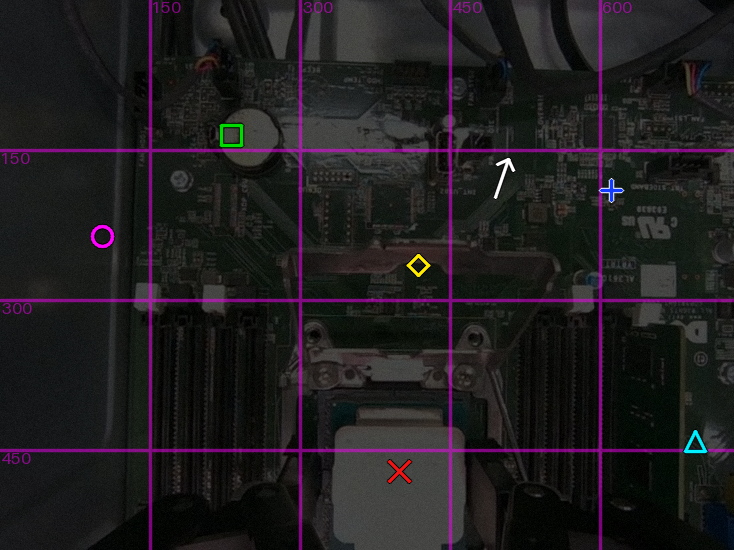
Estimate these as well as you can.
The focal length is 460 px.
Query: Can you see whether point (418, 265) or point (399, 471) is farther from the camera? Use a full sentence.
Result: Measured from the camera, the farther of point (418, 265) and point (399, 471) is point (418, 265).
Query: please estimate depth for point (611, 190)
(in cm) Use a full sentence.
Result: The depth of point (611, 190) is 16.3cm.
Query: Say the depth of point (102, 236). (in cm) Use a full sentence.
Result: Measured from the camera, point (102, 236) is 14.3cm away.
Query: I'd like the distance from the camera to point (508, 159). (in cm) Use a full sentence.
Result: Looking through the camera, point (508, 159) is about 16.2cm away.
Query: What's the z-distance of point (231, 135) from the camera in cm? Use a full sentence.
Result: The range from the camera to point (231, 135) is 15.3cm.
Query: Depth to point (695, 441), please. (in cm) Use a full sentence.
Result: From the lens, point (695, 441) is about 16.2cm away.
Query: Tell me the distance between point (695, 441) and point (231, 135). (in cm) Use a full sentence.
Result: Going straight from point (695, 441) to point (231, 135) covers 19.7cm.
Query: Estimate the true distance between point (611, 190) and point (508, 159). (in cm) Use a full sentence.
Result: Between point (611, 190) and point (508, 159), the distance is 3.9cm.
